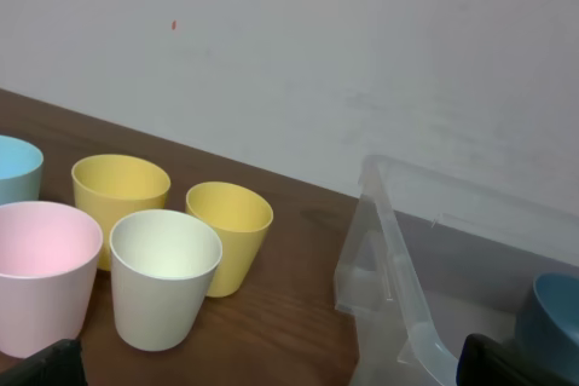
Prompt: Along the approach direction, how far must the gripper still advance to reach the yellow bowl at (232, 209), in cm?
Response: About 26.2 cm along the axis.

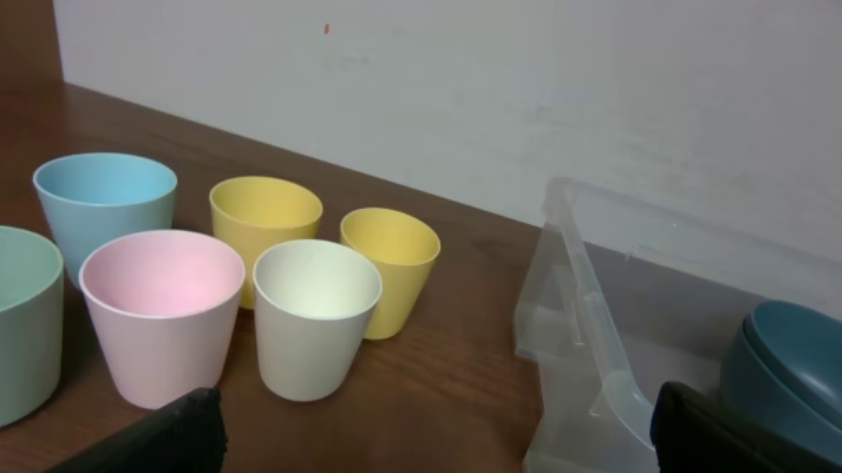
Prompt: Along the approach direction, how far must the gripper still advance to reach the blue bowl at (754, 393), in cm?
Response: About 17.8 cm along the axis.

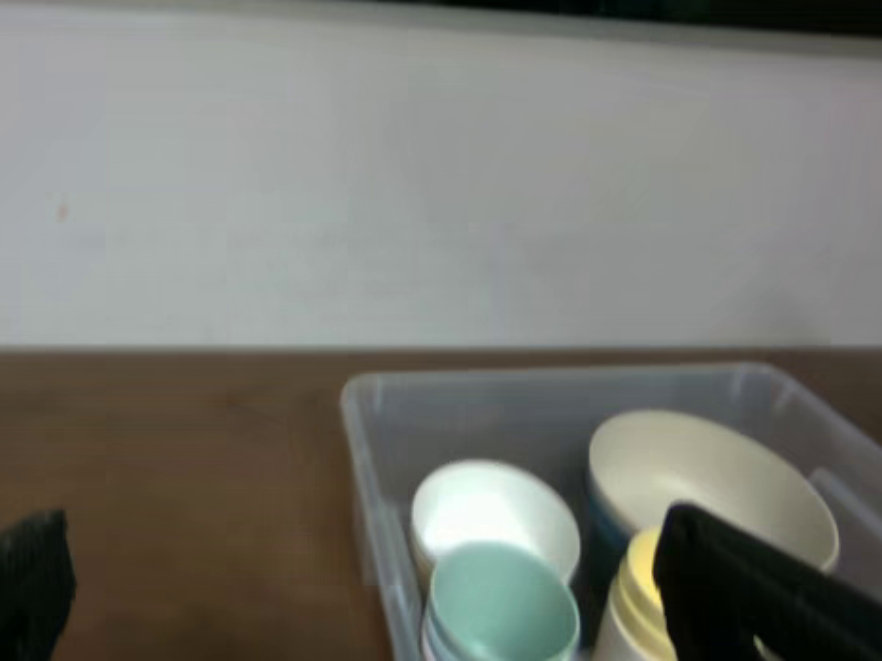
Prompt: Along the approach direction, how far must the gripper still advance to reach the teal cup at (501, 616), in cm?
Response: About 16.7 cm along the axis.

